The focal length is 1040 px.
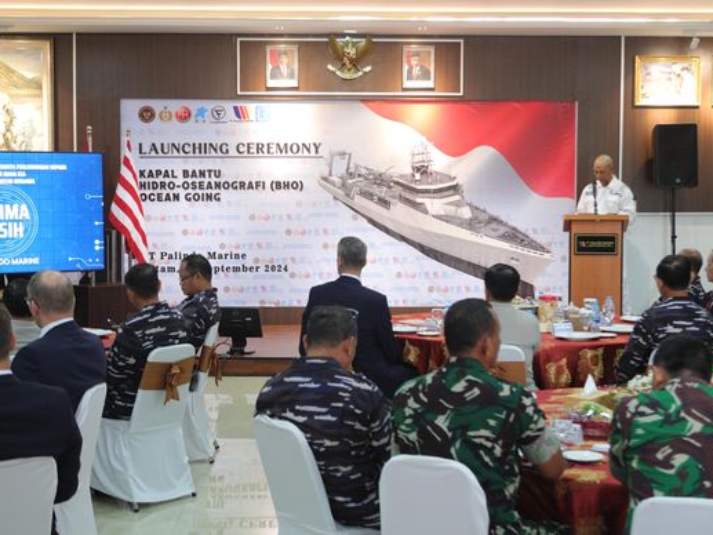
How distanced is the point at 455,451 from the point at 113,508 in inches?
122

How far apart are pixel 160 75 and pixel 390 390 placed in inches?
260

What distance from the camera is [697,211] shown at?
453 inches

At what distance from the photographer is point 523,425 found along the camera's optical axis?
9.86 ft

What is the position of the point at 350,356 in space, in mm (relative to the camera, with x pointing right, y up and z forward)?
(-19, -302, 3533)

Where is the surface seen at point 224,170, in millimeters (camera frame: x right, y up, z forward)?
(-1427, 1048, 11216)

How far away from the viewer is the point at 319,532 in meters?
3.39

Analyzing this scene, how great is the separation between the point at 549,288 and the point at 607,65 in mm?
2533

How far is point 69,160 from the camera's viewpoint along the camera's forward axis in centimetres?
1013

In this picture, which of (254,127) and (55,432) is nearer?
(55,432)

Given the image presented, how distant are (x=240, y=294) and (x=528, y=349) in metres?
6.14

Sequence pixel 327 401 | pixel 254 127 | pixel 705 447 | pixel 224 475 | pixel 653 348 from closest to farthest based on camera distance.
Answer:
1. pixel 705 447
2. pixel 327 401
3. pixel 653 348
4. pixel 224 475
5. pixel 254 127

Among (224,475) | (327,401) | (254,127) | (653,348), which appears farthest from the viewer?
(254,127)

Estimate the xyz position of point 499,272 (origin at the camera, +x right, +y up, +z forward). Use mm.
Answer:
(760, -26, 5509)

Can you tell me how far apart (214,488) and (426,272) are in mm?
5818

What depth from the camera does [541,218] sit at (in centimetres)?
1133

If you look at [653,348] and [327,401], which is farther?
[653,348]

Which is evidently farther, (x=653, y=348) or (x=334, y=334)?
(x=653, y=348)

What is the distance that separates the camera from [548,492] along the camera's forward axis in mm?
3305

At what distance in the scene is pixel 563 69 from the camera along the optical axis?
11.4 meters

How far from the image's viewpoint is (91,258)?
33.7ft

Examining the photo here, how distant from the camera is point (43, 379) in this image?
419cm

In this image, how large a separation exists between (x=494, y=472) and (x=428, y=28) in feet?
27.9
